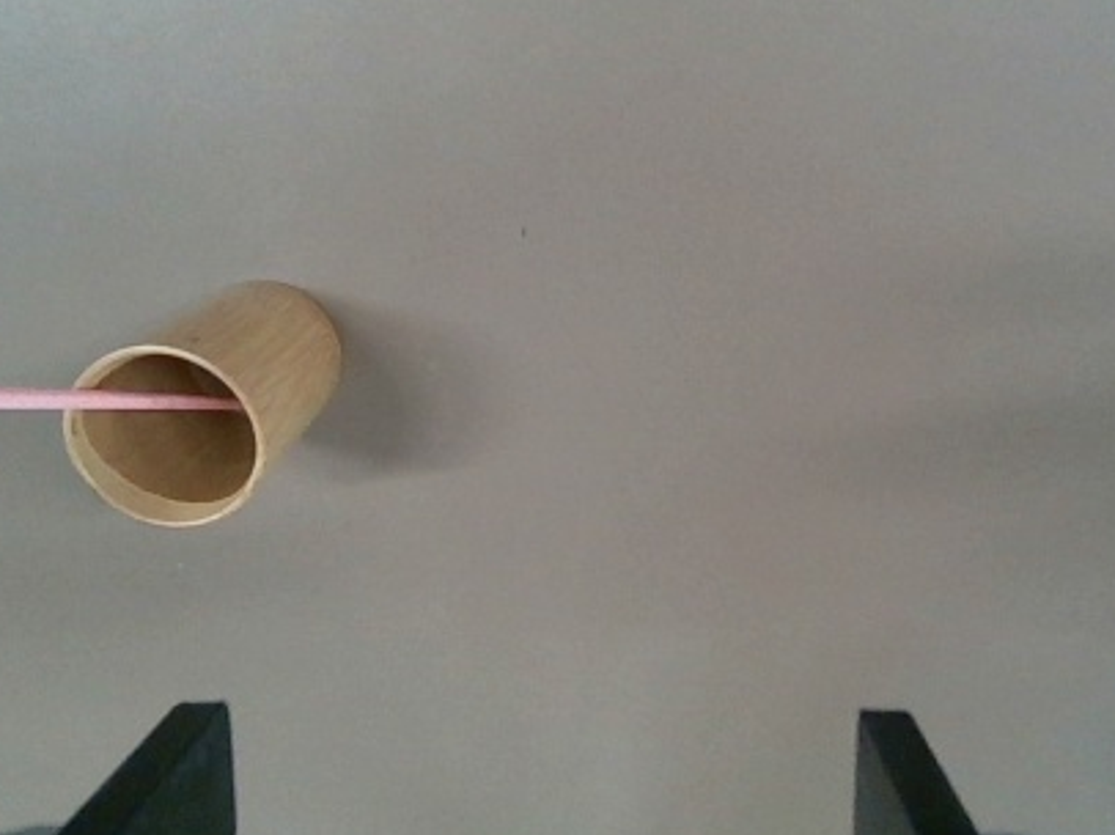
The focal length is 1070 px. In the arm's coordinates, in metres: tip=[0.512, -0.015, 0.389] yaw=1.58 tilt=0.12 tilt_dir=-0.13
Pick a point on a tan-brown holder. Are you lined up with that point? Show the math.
Tan-brown holder: pixel (262, 344)
Going straight down, the gripper lands at: (608, 287)
Offset right in the image: about -0.152 m
Offset up in the image: about -0.011 m
Image right, in the arm's axes = (cos(yaw), sin(yaw)) = (cos(1.58), sin(1.58)) = (-0.009, 1.000)
Image up, in the arm's axes = (-sin(yaw), cos(yaw)) = (-1.000, -0.009)
Move = offset right * image right + offset up * image up = -0.152 * (-0.009, 1.000) + (-0.011) * (-1.000, -0.009) = (0.012, -0.152) m
New position = tip + move = (0.512, -0.015) + (0.012, -0.152) = (0.524, -0.167) m
Length of the move = sqrt(0.012^2 + (-0.152)^2) = 0.152 m
Lined up (within 0.02 m)? 0.152 >= 0.02, so no
